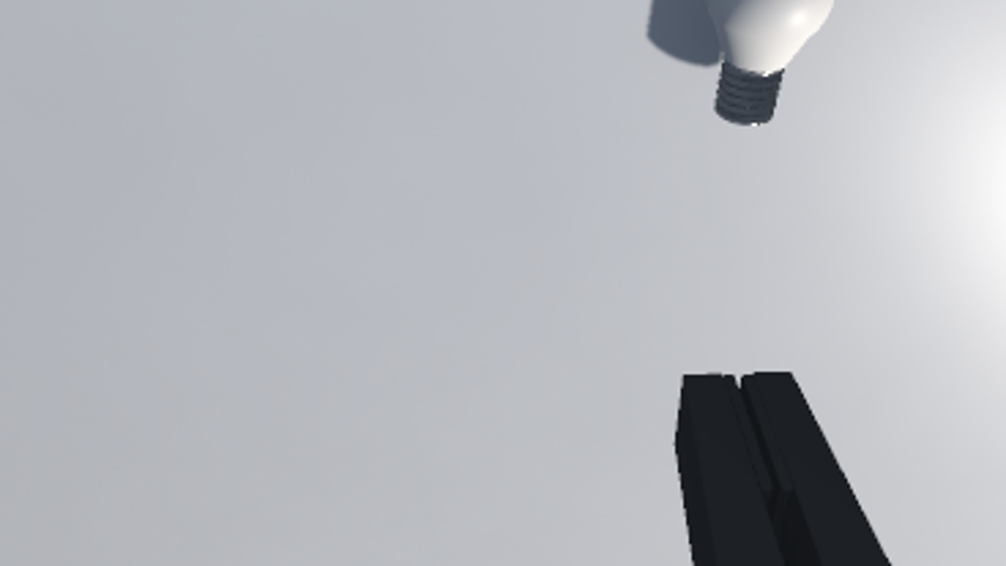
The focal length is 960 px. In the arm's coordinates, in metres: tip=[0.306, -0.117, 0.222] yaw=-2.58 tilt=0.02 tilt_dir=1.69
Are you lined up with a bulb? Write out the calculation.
Bulb: at (766, 15)
Going straight down, the gripper lands at: (615, 26)
Gap right in the image ≈ 0.026 m
Gap up in the image ≈ 0.013 m
Image right, in the arm's axes = (cos(yaw), sin(yaw)) = (cos(-2.58), sin(-2.58)) = (-0.846, -0.533)
Image up, in the arm's axes = (-sin(yaw), cos(yaw)) = (0.533, -0.846)
Move = gap right · image right + gap up · image up = 0.026 · (-0.846, -0.533) + 0.013 · (0.533, -0.846) = (-0.015, -0.025) m
New position = tip + move = (0.306, -0.117) + (-0.015, -0.025) = (0.291, -0.142) m
Length of the move = √((-0.015)² + (-0.025)²) = 0.029 m
Lined up (within 0.02 m)? 0.029 ≥ 0.02, so no
